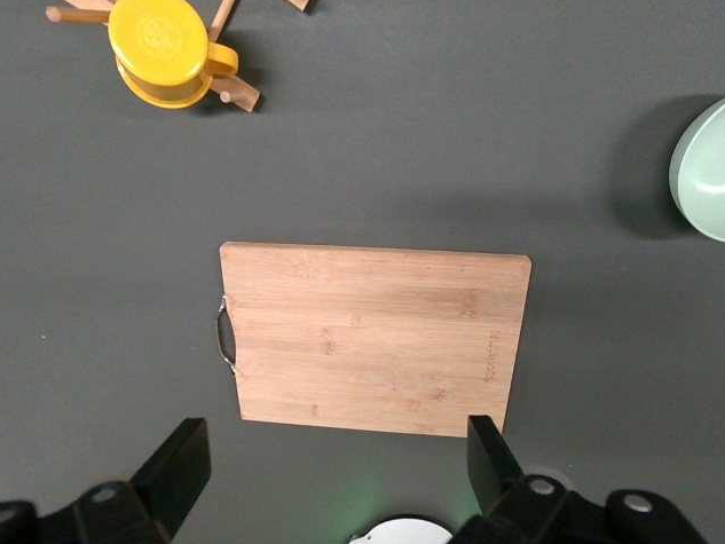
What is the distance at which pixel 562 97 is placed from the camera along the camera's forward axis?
403 mm

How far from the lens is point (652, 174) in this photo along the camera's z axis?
0.420 metres

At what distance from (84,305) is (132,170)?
19.0 centimetres

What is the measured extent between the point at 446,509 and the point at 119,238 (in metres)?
0.547

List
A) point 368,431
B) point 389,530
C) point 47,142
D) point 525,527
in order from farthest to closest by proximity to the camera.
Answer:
point 389,530, point 368,431, point 47,142, point 525,527

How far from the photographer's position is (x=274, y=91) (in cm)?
42.6

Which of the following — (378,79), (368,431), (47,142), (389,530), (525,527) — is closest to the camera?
(525,527)

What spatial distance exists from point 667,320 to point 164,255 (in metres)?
0.560

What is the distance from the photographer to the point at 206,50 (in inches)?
13.21

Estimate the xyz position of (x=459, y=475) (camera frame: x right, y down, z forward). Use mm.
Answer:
(129, 271, 582)

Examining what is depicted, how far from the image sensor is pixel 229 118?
1.445 feet

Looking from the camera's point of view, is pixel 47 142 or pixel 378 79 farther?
pixel 47 142

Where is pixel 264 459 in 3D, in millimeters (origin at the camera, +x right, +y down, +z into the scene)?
(-136, 259, 607)

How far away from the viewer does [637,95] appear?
0.396 metres

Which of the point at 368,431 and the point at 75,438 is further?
the point at 75,438

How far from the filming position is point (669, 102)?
395mm

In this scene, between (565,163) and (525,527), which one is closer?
(525,527)

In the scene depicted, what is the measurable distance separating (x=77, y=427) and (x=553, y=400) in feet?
2.102

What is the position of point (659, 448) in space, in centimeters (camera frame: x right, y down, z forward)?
(36.7, 21.8, 53.7)

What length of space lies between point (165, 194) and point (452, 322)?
1.114ft

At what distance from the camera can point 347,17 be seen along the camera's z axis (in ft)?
1.301

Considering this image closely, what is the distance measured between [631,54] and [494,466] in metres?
0.413

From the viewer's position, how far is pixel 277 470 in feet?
2.007
